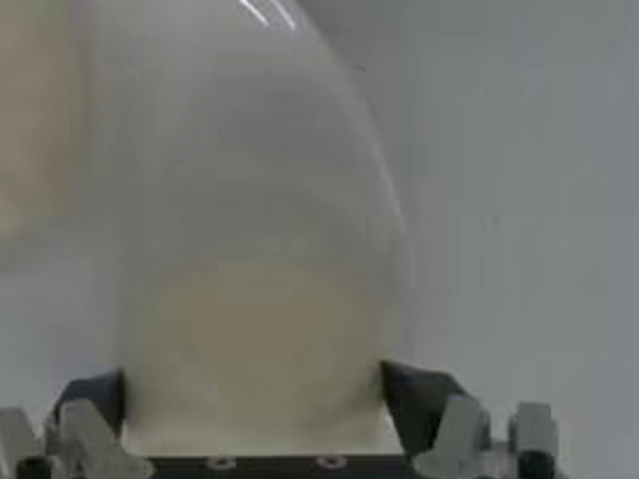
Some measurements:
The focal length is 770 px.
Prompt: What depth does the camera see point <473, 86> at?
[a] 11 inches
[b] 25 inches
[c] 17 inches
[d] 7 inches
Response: a

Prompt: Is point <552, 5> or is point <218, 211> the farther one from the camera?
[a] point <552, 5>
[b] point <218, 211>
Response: a

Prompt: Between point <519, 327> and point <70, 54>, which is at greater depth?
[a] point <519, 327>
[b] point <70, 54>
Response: a

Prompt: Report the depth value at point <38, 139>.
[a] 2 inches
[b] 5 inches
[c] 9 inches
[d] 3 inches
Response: c

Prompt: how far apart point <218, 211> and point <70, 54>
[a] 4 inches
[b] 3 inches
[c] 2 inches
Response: b

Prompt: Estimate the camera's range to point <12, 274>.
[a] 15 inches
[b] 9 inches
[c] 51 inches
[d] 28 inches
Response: b

